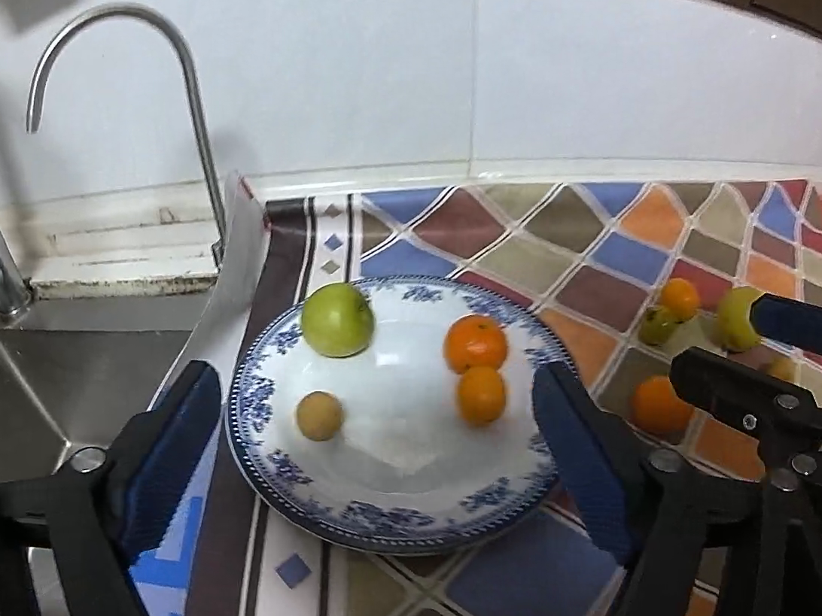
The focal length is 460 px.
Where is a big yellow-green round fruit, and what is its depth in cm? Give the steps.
Pixel: (337, 317)
Opposite edges: (322, 287), (350, 355)
Span in pixels = sqrt((350 - 322)^2 + (355 - 287)^2) = 74 px
Actual span: about 4.8 cm
Distance = focal length * actual span / span in pixels = 460 * 4.8 / 74 = 29.8 cm
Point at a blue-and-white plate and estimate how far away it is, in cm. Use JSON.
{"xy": [404, 480], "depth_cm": 22.5}
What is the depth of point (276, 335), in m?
0.317
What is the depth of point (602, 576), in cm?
16.6
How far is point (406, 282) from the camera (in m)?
0.361
